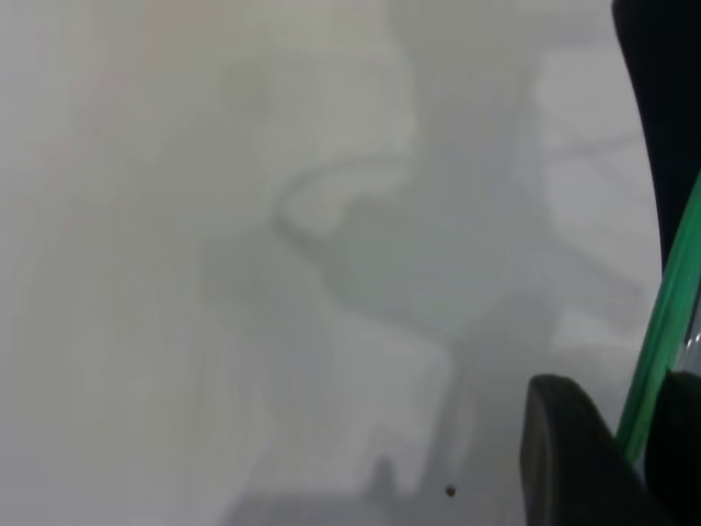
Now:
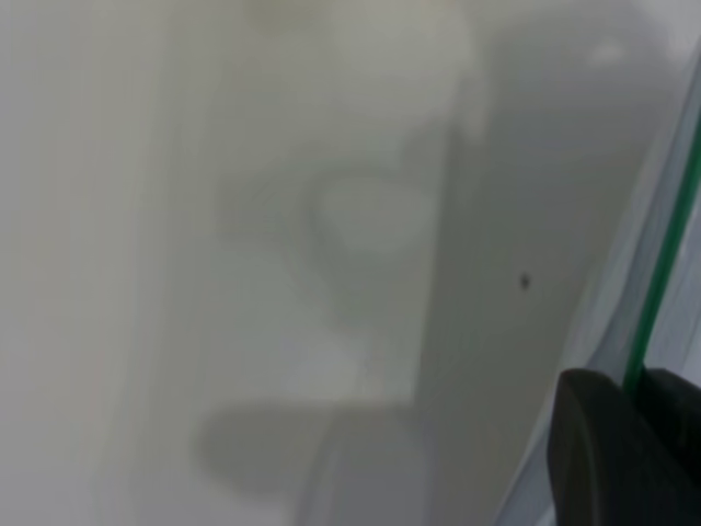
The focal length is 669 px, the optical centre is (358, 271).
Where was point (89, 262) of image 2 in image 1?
out of view
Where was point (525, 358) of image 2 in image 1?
out of view
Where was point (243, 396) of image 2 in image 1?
out of view
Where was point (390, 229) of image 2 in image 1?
[302, 464]
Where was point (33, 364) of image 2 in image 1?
out of view
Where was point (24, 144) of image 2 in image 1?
out of view
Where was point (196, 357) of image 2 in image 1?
out of view
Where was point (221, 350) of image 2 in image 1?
out of view
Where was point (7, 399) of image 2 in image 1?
out of view
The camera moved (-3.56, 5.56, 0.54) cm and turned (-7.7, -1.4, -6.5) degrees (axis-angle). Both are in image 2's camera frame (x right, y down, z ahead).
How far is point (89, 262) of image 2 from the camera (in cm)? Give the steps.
In image 1: out of view, so can't triangulate
Estimated depth ≈ 26.6 cm
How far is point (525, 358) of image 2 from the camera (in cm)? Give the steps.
In image 1: out of view, so can't triangulate
Estimated depth ≈ 26.9 cm
